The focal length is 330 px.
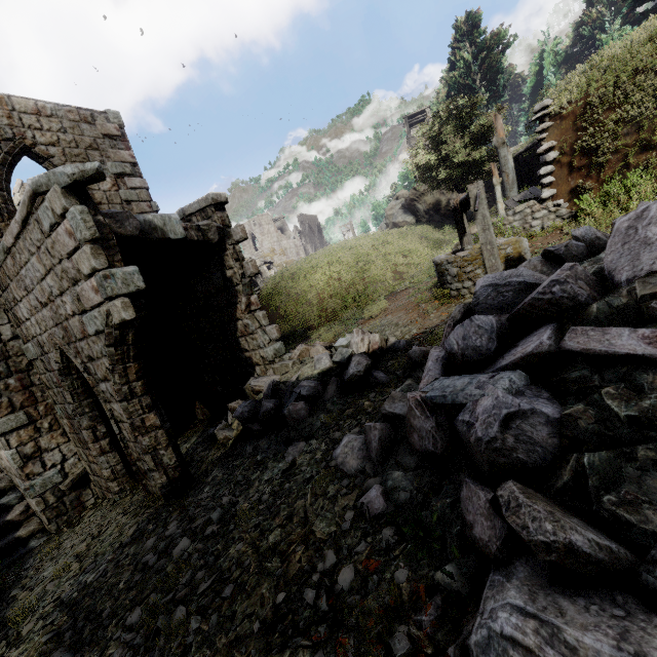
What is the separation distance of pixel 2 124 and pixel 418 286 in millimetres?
12208

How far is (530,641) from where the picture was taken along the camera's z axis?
1.47 m

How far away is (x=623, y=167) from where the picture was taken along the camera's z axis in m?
7.22

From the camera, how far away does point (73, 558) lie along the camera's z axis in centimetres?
573

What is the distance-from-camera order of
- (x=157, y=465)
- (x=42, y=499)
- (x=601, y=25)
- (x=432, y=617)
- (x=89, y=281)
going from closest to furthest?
(x=432, y=617) → (x=89, y=281) → (x=157, y=465) → (x=42, y=499) → (x=601, y=25)

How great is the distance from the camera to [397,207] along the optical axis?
34062 millimetres

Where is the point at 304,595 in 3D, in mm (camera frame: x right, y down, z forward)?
(-203, 2250, 2764)

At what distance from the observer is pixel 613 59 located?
727cm

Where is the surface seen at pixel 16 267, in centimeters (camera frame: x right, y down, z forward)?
(-623, -122, 657)

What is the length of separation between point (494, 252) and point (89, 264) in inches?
277

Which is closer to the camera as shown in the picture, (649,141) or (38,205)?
(38,205)

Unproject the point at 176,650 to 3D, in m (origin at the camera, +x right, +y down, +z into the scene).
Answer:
(-1.34, 2.83, 2.89)

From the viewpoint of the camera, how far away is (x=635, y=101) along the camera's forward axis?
7.00 meters

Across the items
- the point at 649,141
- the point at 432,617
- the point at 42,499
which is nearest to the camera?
the point at 432,617

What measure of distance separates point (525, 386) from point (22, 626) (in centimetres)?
724

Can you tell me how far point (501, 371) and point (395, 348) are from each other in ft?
11.2

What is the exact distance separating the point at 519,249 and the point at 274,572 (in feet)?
22.8

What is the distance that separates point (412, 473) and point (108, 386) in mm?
5456

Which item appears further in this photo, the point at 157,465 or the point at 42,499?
the point at 42,499

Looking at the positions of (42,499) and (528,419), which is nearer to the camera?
(528,419)

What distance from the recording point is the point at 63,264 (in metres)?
5.24

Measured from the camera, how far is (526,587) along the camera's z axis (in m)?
1.71

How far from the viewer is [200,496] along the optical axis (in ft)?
17.4
